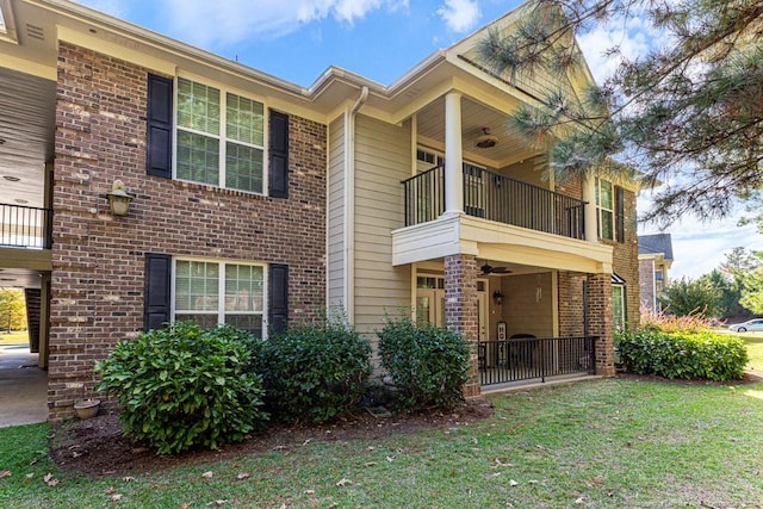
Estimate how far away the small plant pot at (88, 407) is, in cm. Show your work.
Endpoints: (73, 408), (99, 408)
True span ≈ 34.5 cm
Span in pixels = 99 - 73 = 26 px
Focal length ≈ 440 px
Distance from the camera = focal length · true span / span in pixels = 440 · 34.5 / 26 = 583.8 cm
